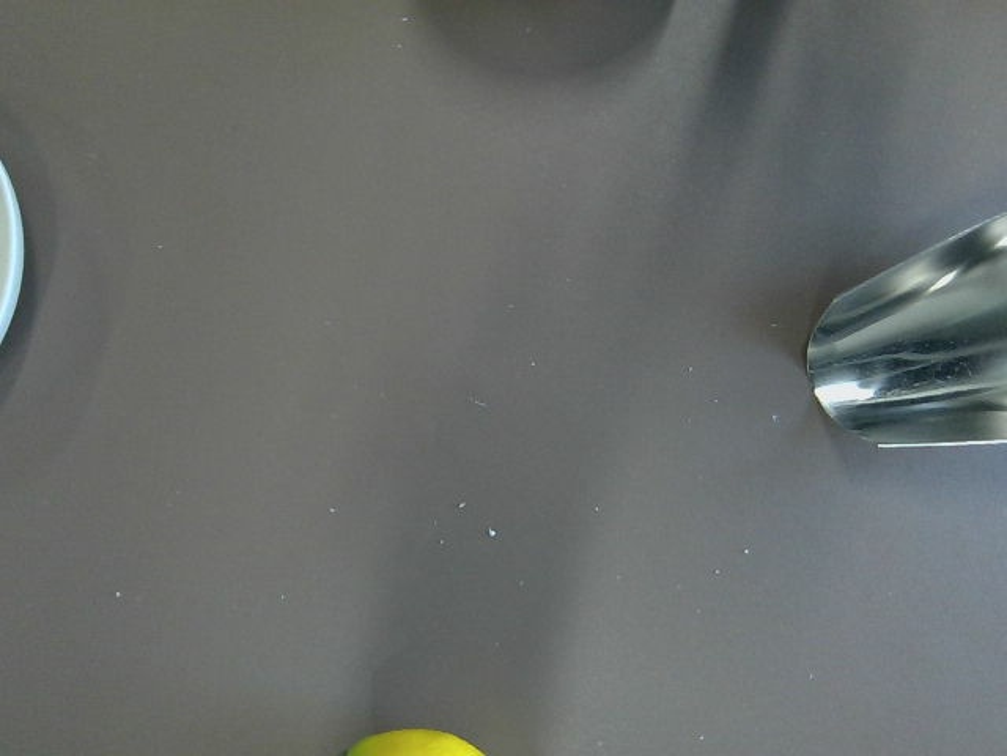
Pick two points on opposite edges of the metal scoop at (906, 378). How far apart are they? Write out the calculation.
Real span ≈ 8.4 cm
Edge pixels: (906, 259), (906, 446)
Apparent span = 446 - 259 = 187 px
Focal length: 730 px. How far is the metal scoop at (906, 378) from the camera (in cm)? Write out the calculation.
Distance = focal length · real span / apparent span = 730 · 8.4 / 187 = 32.8 cm
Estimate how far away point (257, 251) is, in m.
0.375
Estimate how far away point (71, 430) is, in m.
0.379
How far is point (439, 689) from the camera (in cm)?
34.9
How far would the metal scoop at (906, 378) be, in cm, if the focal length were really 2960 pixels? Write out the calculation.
Distance = focal length · real span / apparent span = 2960 · 8.4 / 187 = 133.0 cm
